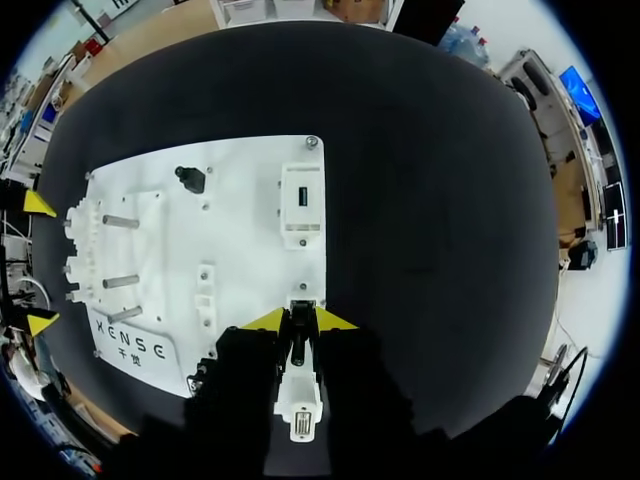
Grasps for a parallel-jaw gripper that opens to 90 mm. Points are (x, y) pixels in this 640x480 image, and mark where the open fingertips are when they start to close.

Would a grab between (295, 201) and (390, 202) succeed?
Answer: No

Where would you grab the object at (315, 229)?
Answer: [[267, 202], [338, 202]]

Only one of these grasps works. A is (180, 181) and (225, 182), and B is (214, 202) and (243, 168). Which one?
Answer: A

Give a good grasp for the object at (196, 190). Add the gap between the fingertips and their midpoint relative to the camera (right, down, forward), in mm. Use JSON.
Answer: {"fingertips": [[182, 185], [221, 183]], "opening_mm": 35, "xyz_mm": [-80, -37, 140]}

